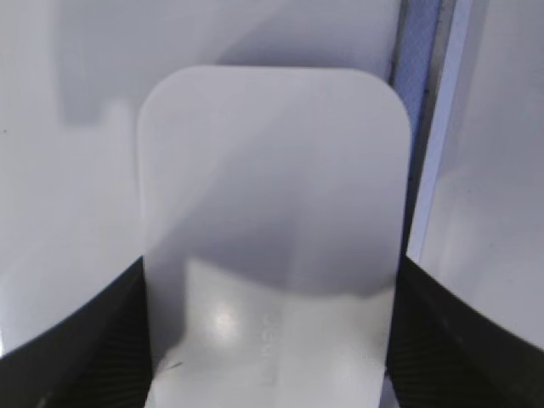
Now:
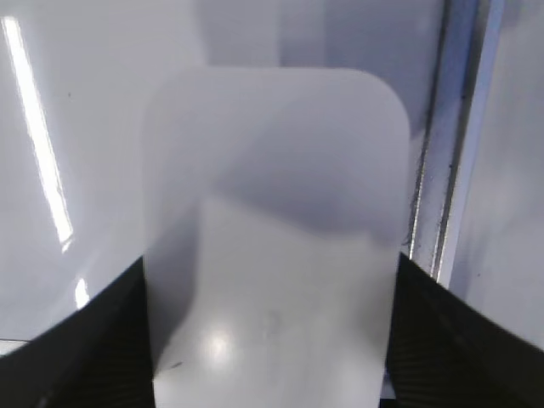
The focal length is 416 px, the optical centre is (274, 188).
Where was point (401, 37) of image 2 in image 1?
[347, 37]
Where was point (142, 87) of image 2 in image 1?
[3, 74]
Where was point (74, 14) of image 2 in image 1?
out of view
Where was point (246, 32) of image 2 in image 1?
[149, 11]
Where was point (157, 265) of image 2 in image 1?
moved
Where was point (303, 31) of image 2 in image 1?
[225, 16]
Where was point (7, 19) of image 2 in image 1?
out of view
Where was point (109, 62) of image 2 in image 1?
out of view
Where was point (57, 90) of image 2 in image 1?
out of view
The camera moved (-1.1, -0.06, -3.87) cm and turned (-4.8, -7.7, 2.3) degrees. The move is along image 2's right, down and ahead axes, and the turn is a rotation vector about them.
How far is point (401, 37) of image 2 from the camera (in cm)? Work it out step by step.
Match in image 1: (347, 37)
Lens distortion: small
Without the rotation = (347, 37) rotated by (4.8, 7.7, -2.3) degrees = (403, -14)
Shift in y = -14 - 37 = -51 px
Pixels from centre = -14 - 188 = -202 px
Depth = (focal length · move down - pixels from centre · move ahead) / shift = (416 · (-0.06) - (-202) · (-3.87)) / (-51) = (-24.96 - 781.74) / (-51) = -806.7 / (-51) = 15.8 cm
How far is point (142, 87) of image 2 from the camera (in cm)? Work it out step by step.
Match in image 1: (3, 74)
Lens distortion: small
Without the rotation = (3, 74) rotated by (4.8, 7.7, -2.3) degrees = (67, 55)
Shift in x = 67 - 142 = -75 px
Pixels from centre = 67 - 274 = -207 px
Depth = (focal length · move right - pixels from centre · move ahead) / shift = (416 · (-1.1) - (-207) · (-3.87)) / (-75) = (-457.6 - 801.09) / (-75) = -1258.69 / (-75) = 16.8 cm
